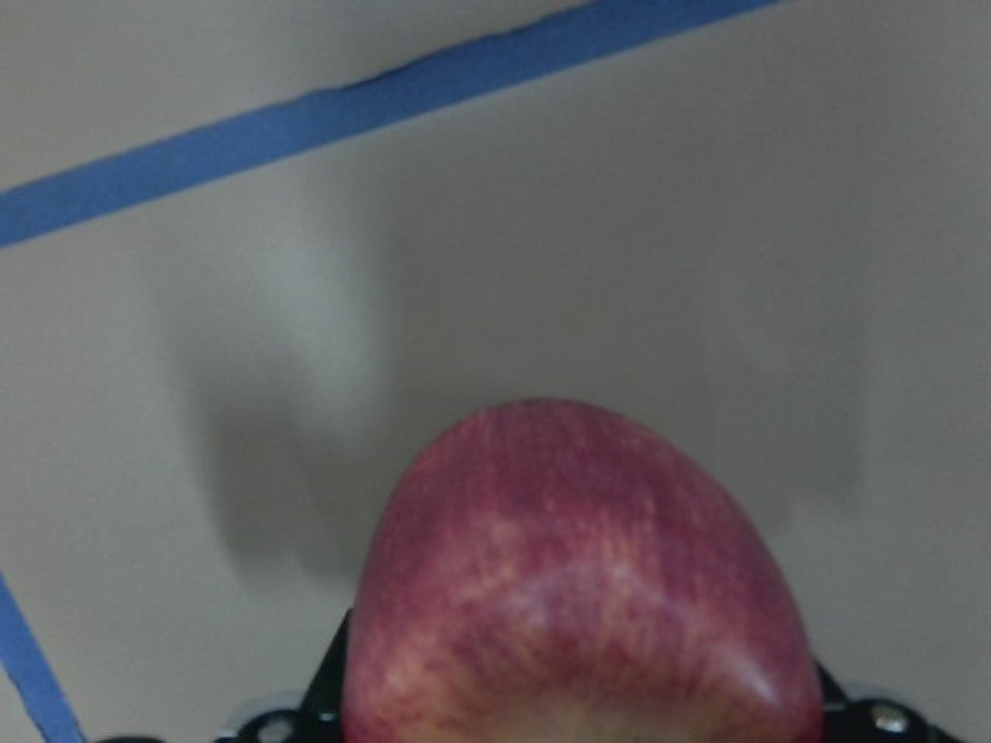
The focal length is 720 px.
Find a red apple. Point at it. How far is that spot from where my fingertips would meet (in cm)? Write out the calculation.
Where the fingertips would meet: at (555, 631), depth ≈ 16.0 cm
Red apple: at (565, 587), depth ≈ 11.1 cm
Ahead = object depth - fingertip depth = 11.1 - 16.0 = -4.9 cm
Right of the fingertips ≈ -0.2 cm
Down from the fingertips ≈ -2.4 cm
Total distance = √(ahead² + right² + down²) = √((-4.9)² + (-0.2)² + (-2.4)²) = 5.5 cm
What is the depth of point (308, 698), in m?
0.114
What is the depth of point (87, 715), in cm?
16.7
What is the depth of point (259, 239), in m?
0.142
